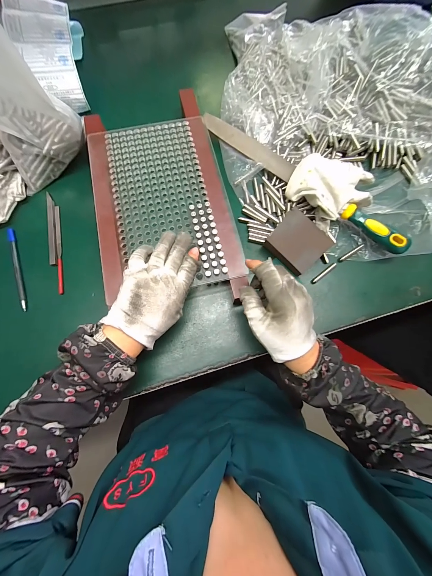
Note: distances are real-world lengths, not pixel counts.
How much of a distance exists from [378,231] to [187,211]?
0.953 feet

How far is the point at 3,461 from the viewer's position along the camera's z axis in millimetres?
204

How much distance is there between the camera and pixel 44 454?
0.719 ft

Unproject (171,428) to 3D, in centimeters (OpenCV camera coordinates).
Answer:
(-5.7, 17.9, 29.4)

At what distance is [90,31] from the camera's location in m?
0.57

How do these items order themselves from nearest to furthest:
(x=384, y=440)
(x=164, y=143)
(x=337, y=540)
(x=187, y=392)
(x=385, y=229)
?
(x=337, y=540), (x=384, y=440), (x=385, y=229), (x=164, y=143), (x=187, y=392)

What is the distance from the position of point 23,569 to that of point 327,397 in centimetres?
29.1

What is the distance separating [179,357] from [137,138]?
0.36m

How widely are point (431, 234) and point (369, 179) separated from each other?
0.14m

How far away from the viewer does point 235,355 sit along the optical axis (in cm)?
32.9

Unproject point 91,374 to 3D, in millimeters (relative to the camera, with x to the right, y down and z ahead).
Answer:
(-128, 89, 236)

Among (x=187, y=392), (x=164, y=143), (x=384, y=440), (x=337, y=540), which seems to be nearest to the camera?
(x=337, y=540)

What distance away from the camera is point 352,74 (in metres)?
0.45

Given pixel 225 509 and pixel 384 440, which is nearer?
pixel 225 509

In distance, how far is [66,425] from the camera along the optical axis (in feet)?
0.76

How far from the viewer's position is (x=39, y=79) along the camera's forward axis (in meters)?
0.38

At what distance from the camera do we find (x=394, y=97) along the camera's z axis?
1.346 ft

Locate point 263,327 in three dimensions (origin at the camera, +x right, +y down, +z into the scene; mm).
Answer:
(54, 45, 258)

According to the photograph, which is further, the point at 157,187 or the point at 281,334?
the point at 157,187

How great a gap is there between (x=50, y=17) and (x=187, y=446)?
72.6 cm

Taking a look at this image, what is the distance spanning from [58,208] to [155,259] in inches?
9.42

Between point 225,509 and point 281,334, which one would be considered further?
point 281,334

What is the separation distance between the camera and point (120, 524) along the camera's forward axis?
18.1 cm
